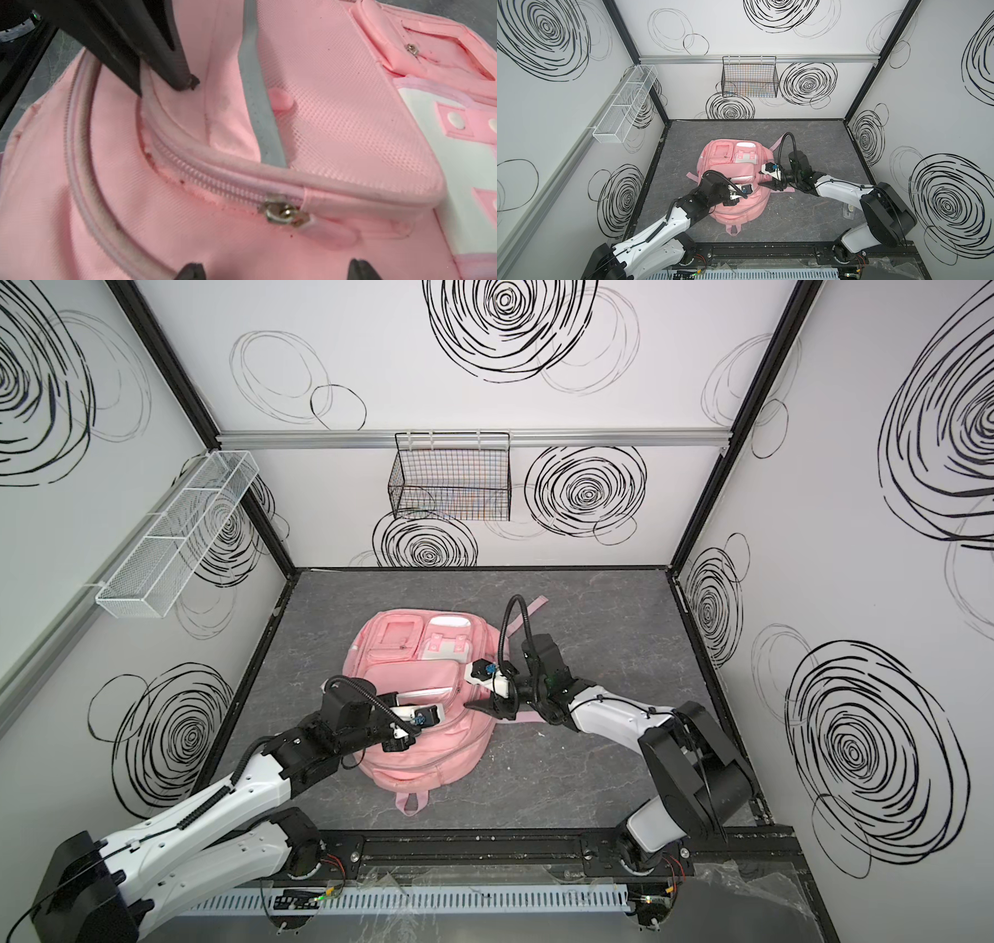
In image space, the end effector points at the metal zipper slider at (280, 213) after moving up.
